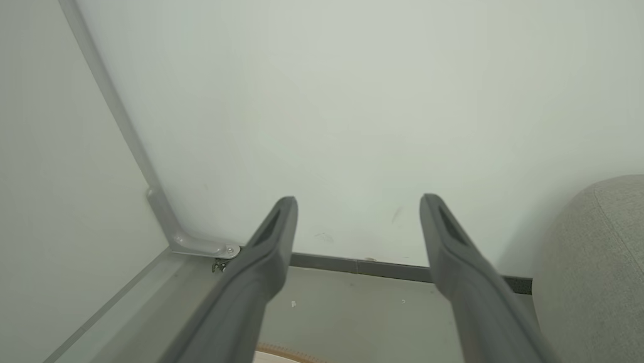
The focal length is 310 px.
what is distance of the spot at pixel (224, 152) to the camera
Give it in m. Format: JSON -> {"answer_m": 0.696}
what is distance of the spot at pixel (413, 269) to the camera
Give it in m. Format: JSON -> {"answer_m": 0.693}
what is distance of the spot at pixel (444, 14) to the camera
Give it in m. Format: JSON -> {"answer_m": 0.420}
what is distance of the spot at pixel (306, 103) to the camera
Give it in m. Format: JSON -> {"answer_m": 0.566}
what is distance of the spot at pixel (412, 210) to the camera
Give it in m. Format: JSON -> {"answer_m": 0.612}
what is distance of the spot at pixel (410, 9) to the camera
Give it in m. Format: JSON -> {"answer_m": 0.433}
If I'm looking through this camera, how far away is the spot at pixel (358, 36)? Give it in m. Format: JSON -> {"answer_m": 0.476}
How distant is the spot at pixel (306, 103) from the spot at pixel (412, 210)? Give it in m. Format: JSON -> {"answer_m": 0.293}
